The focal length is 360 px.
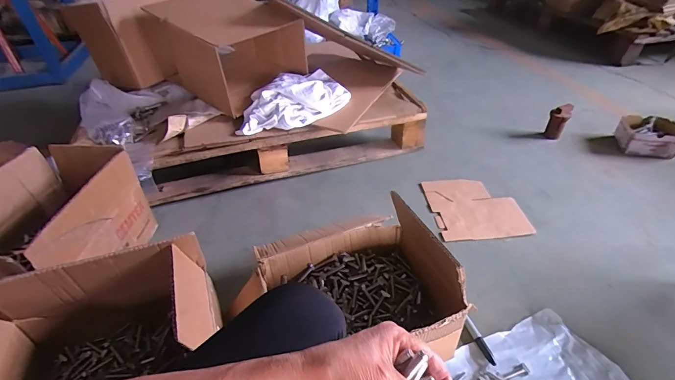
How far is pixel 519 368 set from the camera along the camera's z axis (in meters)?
0.705

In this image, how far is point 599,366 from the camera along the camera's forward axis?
699 mm

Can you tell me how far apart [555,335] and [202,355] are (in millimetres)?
730

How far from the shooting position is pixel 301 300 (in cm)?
37.1

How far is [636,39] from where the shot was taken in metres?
1.880

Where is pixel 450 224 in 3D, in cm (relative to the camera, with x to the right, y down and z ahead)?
(32.6, 9.9, 102.3)

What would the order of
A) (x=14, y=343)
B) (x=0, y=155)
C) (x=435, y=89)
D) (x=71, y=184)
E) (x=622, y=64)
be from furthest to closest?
(x=622, y=64) > (x=435, y=89) > (x=0, y=155) > (x=71, y=184) > (x=14, y=343)

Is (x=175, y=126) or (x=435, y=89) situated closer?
(x=175, y=126)

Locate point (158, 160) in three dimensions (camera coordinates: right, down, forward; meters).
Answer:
(-0.506, -0.084, 1.006)

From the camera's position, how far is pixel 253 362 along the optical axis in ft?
0.977

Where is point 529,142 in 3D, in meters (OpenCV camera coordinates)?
(0.731, -0.180, 1.354)

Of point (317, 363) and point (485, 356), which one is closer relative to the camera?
point (317, 363)

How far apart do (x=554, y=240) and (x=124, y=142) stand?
1.246 metres

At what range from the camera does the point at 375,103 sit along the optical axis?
48.70 inches

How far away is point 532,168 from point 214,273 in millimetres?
1076

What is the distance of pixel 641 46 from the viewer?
74.65 inches

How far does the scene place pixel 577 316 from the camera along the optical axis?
785mm

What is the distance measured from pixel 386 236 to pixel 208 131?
0.658 meters

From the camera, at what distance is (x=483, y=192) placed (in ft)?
3.733

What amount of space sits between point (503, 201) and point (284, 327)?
0.931 meters

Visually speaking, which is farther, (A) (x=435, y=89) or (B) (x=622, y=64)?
(B) (x=622, y=64)

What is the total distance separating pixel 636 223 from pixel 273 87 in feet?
3.722

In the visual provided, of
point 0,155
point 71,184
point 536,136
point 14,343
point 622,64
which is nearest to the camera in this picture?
point 14,343
